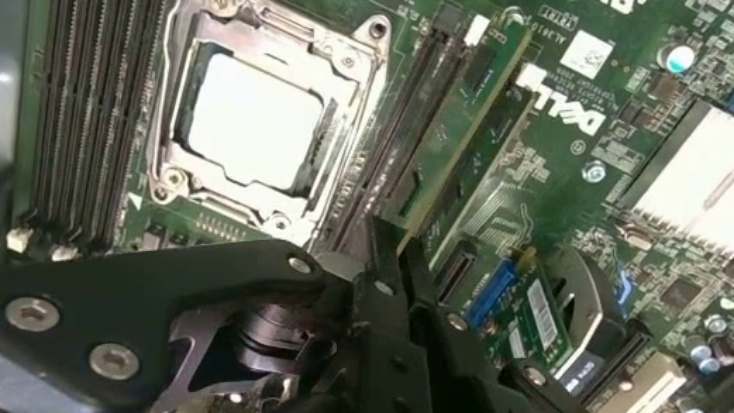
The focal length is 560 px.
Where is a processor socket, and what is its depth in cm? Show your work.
Pixel: (271, 95)
Opposite edges: (219, 212), (291, 10)
Apparent size = √((291 - 219)² + (212 - 10)²) = 214 px
True size ≈ 8.2 cm
Distance from the camera = focal length × true size / apparent size = 560 × 8.2 / 214 = 21.5 cm
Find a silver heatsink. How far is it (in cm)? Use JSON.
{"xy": [719, 179], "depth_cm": 18.6}
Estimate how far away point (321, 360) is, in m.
0.117
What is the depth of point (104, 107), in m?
0.211
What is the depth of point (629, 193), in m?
0.203
